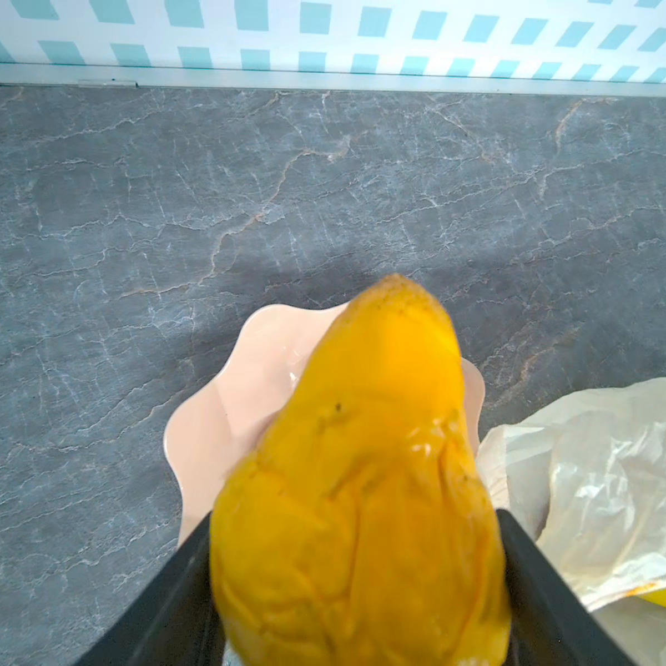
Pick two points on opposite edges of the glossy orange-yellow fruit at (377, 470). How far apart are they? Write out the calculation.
Real size ≈ 4.7 cm
Endpoints: (234, 470), (475, 470)
Size in pixels = 475 − 234 = 241 px
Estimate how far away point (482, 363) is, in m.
0.380
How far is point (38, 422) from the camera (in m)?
0.296
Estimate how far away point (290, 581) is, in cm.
6.1
